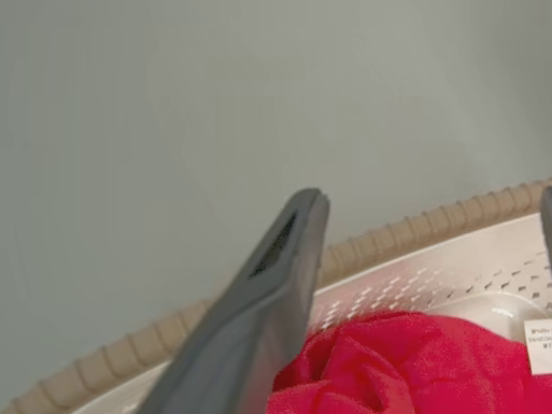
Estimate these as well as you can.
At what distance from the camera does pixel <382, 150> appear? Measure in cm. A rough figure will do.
approx. 33 centimeters

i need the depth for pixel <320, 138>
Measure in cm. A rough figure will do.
approx. 33 centimeters

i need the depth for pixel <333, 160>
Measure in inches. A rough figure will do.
approx. 13 inches

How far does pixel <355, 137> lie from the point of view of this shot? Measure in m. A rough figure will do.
approx. 0.33 meters

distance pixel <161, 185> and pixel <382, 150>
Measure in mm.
approx. 129 millimeters

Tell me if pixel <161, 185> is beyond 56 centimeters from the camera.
no

